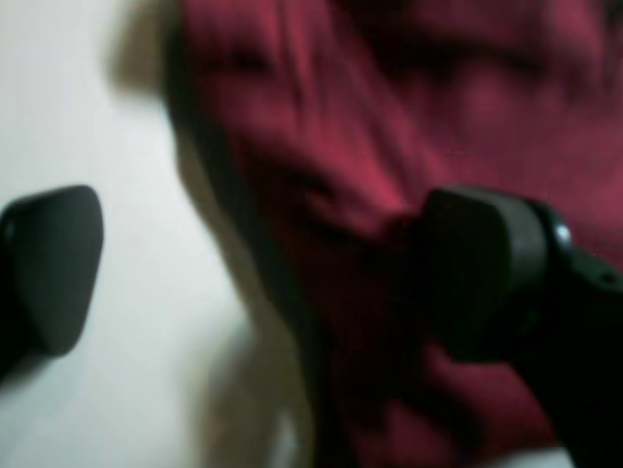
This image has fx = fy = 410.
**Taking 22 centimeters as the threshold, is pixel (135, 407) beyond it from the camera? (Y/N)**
N

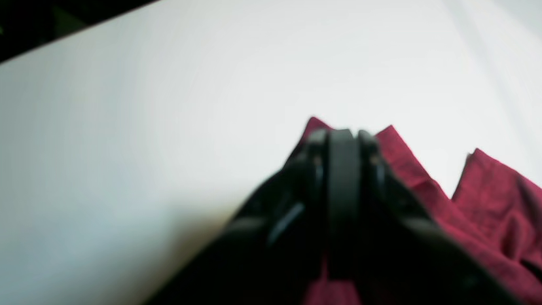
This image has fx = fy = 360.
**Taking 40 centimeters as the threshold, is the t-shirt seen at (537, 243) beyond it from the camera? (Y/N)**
N

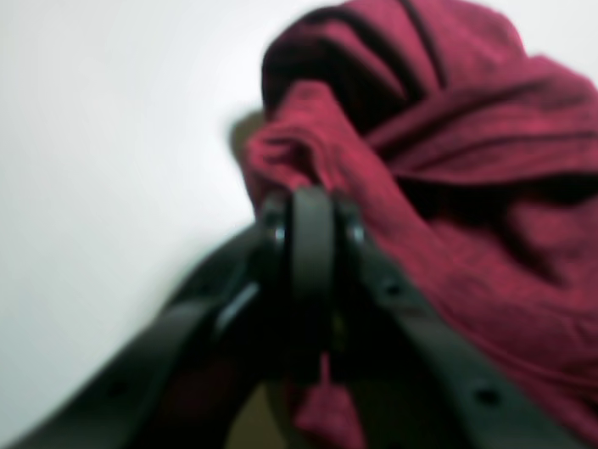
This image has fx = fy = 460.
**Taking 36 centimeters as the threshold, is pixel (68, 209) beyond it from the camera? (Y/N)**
N

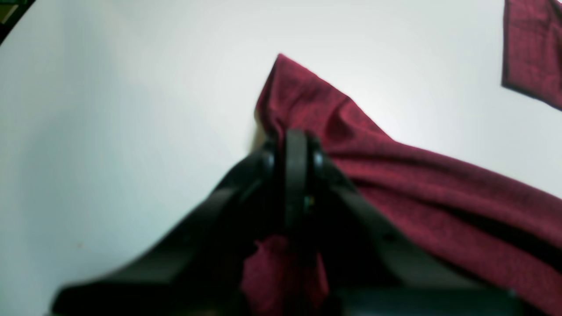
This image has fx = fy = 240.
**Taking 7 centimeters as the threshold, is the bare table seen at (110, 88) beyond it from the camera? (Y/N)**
Y

